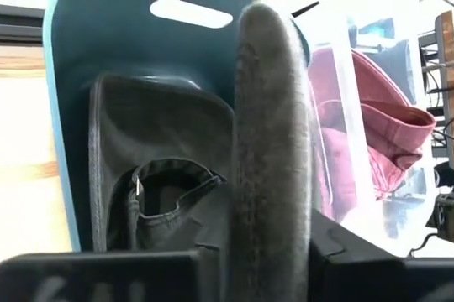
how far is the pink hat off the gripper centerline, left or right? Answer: 17.0 cm to the right, more or less.
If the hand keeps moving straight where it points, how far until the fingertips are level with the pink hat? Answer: That'd be 19.5 cm.
